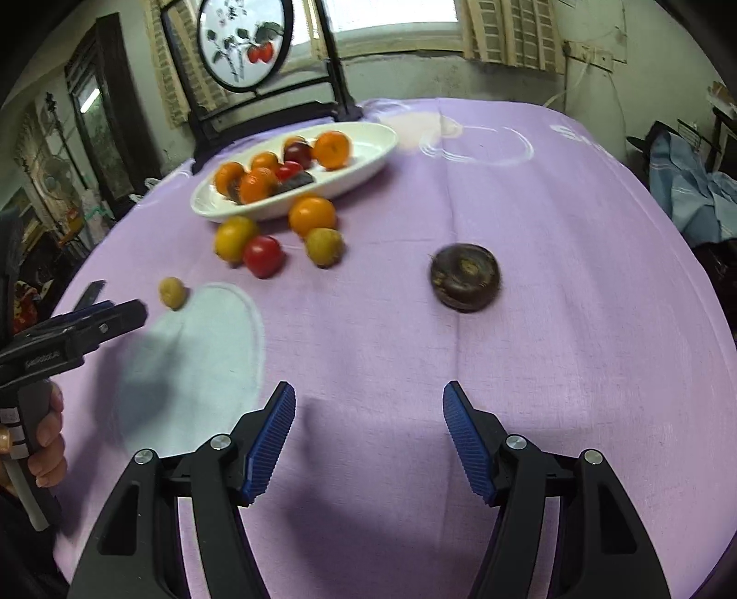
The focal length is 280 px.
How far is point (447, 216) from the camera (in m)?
0.215
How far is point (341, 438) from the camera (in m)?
0.126
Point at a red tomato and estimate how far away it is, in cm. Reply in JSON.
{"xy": [265, 256], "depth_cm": 19.7}
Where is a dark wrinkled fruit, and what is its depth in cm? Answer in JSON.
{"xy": [464, 271], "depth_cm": 15.6}
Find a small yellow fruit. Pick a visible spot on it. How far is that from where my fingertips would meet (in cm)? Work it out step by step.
Where the fingertips would meet: at (372, 392), depth ≈ 12.9 cm
Small yellow fruit: at (323, 244), depth ≈ 19.1 cm
Forward = object depth − fingertip depth = 19.1 − 12.9 = 6.2 cm
Right of the fingertips ≈ -3.3 cm
Down from the fingertips ≈ -8.5 cm
Straight-line distance = √(forward² + right² + down²) = √(6.2² + (-3.3)² + (-8.5)²) = 11.0 cm
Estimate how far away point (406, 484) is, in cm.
10.8
